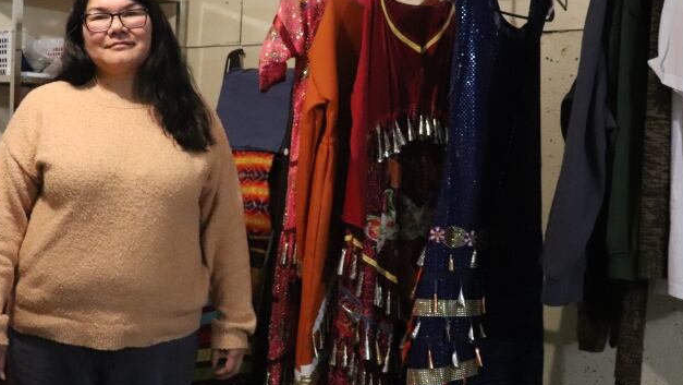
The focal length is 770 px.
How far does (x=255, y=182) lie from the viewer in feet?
7.62

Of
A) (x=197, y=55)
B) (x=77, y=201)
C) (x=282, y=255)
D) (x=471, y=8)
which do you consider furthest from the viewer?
(x=197, y=55)

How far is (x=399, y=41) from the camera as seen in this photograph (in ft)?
5.98

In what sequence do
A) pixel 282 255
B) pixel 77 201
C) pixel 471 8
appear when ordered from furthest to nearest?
pixel 282 255
pixel 471 8
pixel 77 201

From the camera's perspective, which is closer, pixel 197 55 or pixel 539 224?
pixel 539 224

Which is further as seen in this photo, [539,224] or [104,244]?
[539,224]

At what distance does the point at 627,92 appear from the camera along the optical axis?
1.58 m

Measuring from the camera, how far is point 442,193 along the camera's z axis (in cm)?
168

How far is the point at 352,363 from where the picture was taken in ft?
6.03

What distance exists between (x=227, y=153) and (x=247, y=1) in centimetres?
130

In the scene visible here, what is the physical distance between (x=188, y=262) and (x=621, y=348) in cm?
92

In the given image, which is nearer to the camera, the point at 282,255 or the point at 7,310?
the point at 7,310

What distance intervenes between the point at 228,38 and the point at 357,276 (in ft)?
4.47

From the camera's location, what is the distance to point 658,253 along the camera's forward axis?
5.09 ft

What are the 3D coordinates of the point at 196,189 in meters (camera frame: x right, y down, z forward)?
(-0.29, -0.01, 1.53)

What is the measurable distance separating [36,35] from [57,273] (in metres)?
1.61

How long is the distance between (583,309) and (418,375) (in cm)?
43

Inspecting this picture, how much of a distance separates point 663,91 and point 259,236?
1.24 meters

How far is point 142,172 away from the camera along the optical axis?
1450mm

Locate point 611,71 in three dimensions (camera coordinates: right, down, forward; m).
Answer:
(0.56, -0.25, 1.61)

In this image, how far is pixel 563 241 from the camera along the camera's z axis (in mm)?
1570

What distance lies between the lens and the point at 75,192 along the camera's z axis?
141 centimetres

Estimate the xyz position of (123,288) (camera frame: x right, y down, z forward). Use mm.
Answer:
(-410, 180, 1435)
